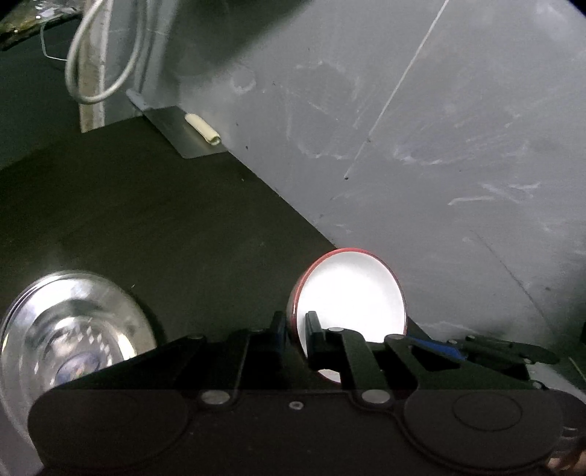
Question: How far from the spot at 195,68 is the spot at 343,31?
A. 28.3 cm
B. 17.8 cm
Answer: A

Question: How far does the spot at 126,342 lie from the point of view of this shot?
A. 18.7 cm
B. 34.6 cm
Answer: A

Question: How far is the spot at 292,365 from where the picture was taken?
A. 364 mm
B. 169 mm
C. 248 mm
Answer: C

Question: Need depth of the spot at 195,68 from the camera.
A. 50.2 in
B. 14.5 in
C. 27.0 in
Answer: B

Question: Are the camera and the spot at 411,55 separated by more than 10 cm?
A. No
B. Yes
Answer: B

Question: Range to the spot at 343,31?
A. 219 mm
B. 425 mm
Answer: A

